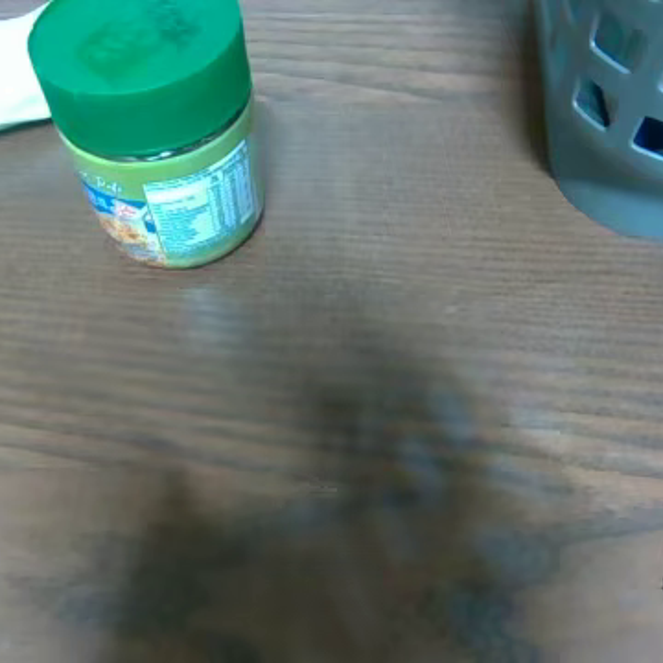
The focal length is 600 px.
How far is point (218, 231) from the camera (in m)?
0.223
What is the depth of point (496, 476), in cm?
18.6
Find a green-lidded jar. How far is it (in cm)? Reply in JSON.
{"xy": [140, 61], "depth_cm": 17.5}
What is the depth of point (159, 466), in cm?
19.5
